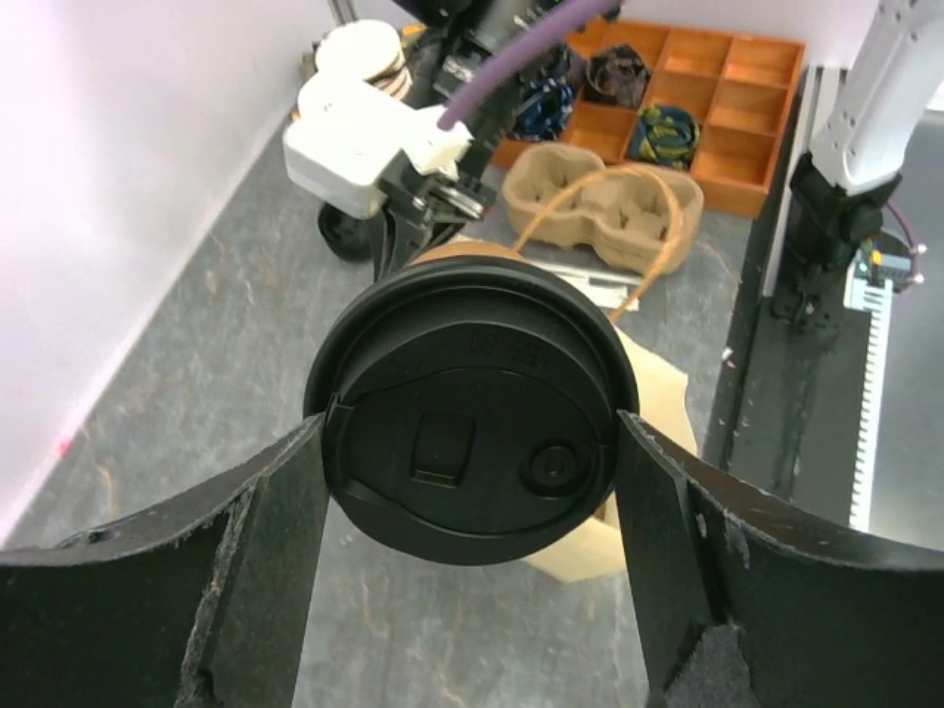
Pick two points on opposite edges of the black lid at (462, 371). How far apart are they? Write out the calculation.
True span ≈ 8.0 cm
Endpoints: (428, 263), (520, 557)
Span in pixels = √((520 − 428)² + (557 − 263)²) = 308 px
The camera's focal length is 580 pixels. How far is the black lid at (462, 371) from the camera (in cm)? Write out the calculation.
Depth = focal length × true span ÷ span in pixels = 580 × 8.0 ÷ 308 = 15.1 cm
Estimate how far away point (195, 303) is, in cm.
76.5
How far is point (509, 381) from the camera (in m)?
0.133
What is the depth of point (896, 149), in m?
0.488
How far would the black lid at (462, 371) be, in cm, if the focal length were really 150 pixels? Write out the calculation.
Depth = focal length × true span ÷ span in pixels = 150 × 8.0 ÷ 308 = 3.9 cm
